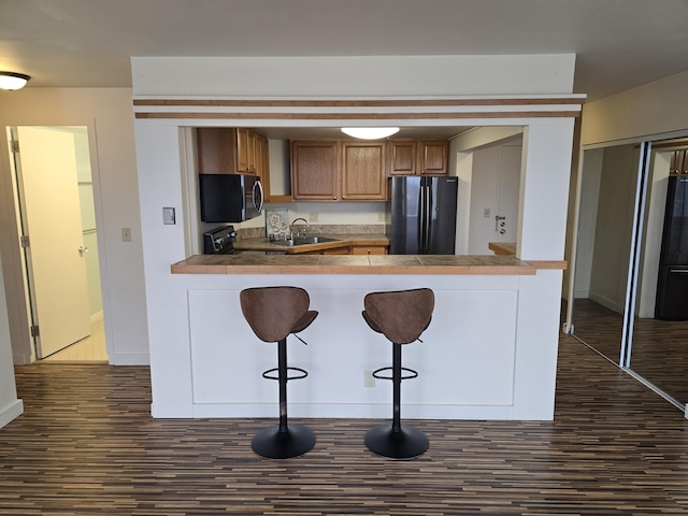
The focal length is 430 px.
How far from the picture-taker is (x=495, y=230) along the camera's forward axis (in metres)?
5.97

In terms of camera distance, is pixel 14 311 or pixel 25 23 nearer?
pixel 25 23

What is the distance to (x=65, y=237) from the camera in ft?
13.8

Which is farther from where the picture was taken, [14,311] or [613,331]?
[613,331]

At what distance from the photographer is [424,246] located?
5.13 meters

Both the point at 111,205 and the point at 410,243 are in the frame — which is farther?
the point at 410,243

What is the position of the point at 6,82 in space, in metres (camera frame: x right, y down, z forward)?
(-2.35, -1.22, 2.98)

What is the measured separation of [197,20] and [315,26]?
57cm

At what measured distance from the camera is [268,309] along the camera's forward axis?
2379mm

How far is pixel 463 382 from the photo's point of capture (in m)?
2.87

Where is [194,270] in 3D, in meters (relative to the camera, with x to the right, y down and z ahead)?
(-0.95, 0.08, 2.71)

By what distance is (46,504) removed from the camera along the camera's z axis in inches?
83.5

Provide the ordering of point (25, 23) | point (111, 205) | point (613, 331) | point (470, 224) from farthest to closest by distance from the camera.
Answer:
point (470, 224) → point (613, 331) → point (111, 205) → point (25, 23)

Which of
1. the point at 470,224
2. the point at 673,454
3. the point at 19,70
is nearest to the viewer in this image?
the point at 673,454

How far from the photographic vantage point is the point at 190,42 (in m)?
2.38

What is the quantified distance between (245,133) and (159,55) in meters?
1.21

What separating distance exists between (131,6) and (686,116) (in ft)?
11.5

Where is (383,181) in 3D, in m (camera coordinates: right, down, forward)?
(0.50, -0.98, 5.45)

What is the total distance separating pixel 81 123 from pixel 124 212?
0.81m

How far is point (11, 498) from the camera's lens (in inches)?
85.0

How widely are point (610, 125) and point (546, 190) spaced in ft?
6.12

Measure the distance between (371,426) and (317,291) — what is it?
0.95m

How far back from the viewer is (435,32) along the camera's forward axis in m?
2.25
